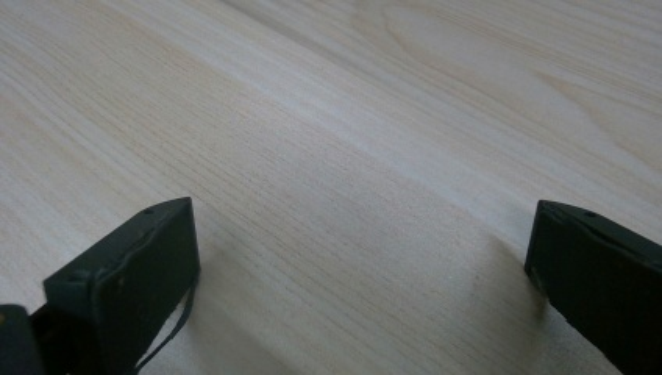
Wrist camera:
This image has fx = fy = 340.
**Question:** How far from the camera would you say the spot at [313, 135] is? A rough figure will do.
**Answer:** roughly 0.12 metres

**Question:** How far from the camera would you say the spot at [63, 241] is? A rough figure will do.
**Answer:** roughly 0.10 metres

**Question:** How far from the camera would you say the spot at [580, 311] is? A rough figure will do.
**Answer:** roughly 0.07 metres

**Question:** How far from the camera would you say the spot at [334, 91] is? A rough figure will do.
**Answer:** roughly 0.13 metres

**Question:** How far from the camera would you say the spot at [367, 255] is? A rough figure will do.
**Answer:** roughly 0.10 metres

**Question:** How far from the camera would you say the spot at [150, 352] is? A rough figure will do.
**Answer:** roughly 0.09 metres

